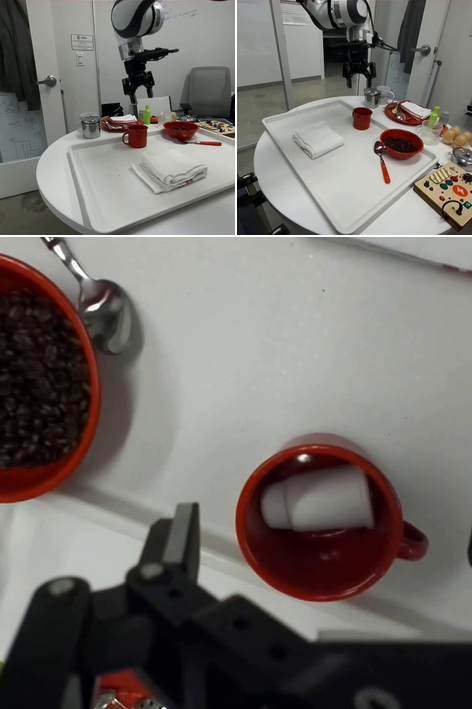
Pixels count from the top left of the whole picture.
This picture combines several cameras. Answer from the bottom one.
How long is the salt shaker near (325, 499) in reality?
7.1 cm
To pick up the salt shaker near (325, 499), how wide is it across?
3.9 cm
